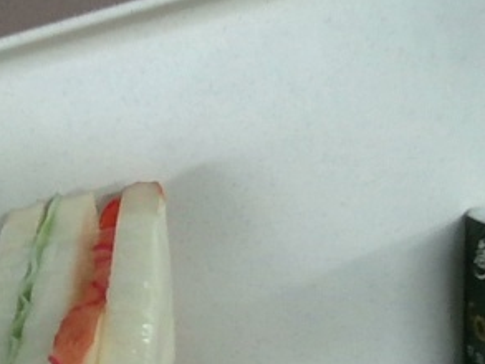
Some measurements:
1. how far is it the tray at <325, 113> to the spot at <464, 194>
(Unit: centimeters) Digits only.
5
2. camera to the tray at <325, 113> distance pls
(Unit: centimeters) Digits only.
22
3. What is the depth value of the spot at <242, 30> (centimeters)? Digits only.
21
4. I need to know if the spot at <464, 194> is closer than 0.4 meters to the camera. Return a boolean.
True
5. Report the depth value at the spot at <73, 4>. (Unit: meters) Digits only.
0.20
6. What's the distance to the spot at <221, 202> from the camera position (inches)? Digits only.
8
